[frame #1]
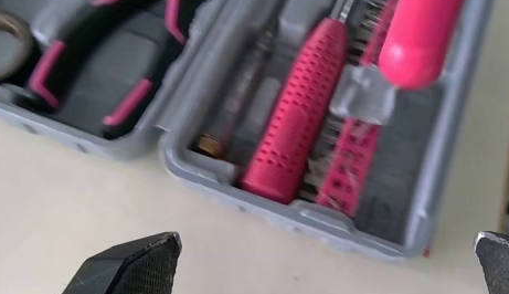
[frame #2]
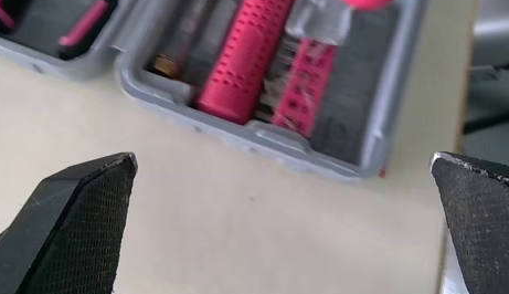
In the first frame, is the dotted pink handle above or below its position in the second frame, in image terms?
below

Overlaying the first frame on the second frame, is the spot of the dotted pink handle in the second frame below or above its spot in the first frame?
above

